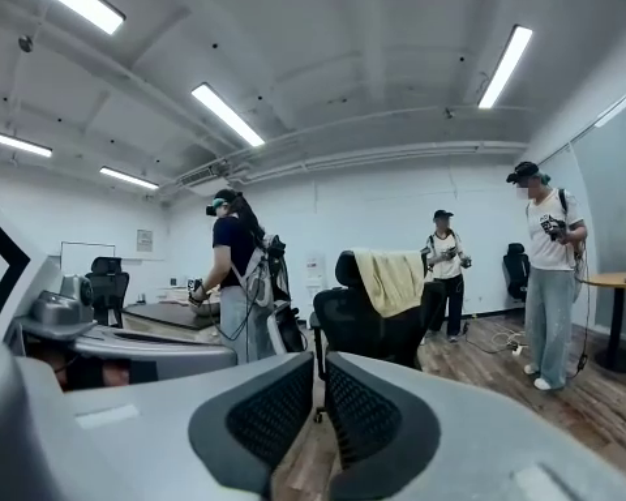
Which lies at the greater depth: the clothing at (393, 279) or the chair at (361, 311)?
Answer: chair
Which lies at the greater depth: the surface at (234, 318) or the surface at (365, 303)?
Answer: surface at (234, 318)
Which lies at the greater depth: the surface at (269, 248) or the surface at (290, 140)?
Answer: surface at (290, 140)
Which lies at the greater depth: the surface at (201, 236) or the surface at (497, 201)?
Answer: surface at (201, 236)
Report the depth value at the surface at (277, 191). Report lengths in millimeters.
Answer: 3778
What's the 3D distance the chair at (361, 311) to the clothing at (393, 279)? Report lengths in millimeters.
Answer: 234
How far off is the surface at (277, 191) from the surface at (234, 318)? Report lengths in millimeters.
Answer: 3173
